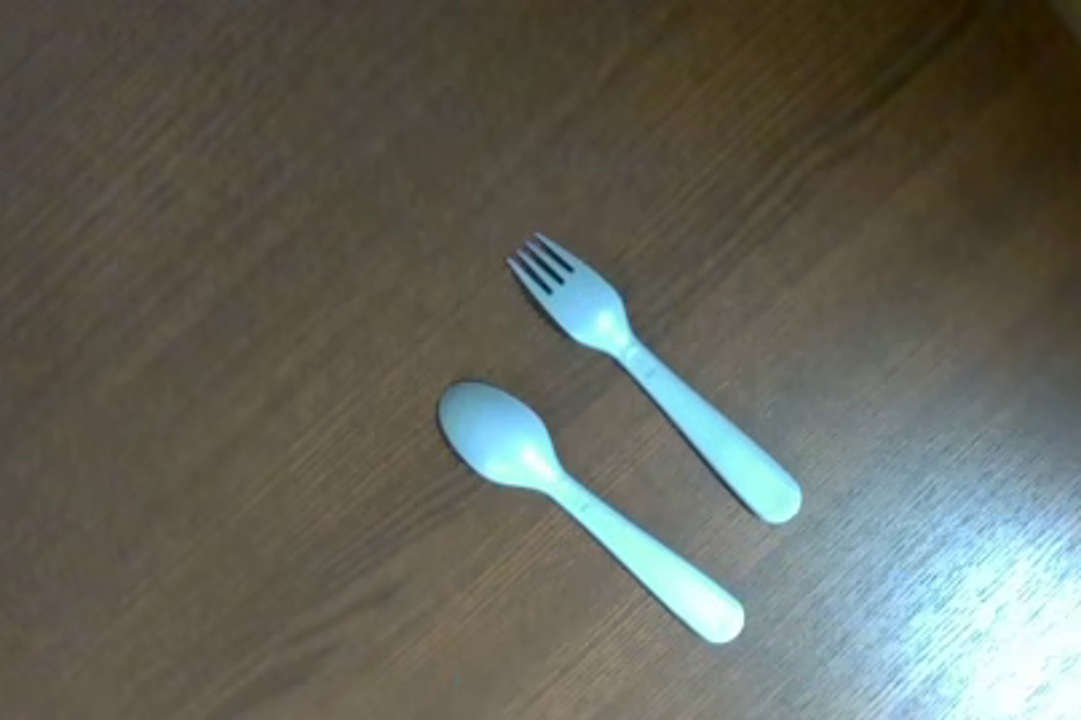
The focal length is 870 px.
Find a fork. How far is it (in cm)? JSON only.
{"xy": [563, 282], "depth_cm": 35.3}
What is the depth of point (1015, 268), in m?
0.381
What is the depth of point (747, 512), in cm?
37.8
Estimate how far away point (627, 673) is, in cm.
37.9
